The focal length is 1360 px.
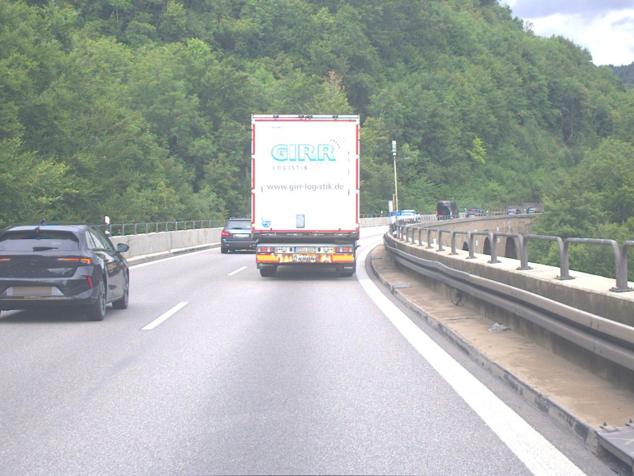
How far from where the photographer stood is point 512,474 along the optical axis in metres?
8.00

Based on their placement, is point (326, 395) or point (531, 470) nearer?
point (531, 470)

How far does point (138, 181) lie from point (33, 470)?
192ft

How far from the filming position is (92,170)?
175 ft

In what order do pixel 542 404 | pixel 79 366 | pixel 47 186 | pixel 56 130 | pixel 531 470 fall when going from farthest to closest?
pixel 56 130, pixel 47 186, pixel 79 366, pixel 542 404, pixel 531 470

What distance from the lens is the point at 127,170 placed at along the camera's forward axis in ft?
187

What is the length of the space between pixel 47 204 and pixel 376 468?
3609cm

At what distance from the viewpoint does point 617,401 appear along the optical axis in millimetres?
9988

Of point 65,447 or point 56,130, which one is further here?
point 56,130

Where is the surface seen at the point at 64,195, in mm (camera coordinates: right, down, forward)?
(-8007, -1327, 42953)

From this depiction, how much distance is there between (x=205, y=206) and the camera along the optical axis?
79.4 m

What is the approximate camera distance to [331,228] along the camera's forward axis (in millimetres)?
31150

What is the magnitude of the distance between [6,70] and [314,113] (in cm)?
1657

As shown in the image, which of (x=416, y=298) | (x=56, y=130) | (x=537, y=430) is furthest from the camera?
(x=56, y=130)

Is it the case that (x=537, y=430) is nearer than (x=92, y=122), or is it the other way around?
(x=537, y=430)

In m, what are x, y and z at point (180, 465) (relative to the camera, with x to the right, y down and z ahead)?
(-0.83, 1.37, 8.22)

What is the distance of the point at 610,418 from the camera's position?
30.8 feet

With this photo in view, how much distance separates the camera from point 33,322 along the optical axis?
1927 cm

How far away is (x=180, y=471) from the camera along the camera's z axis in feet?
26.4

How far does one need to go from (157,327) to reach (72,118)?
1403 inches

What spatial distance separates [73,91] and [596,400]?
147 ft

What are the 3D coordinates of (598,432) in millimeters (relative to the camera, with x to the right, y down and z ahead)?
(1798, 1234, 8694)

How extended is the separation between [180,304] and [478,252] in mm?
5124
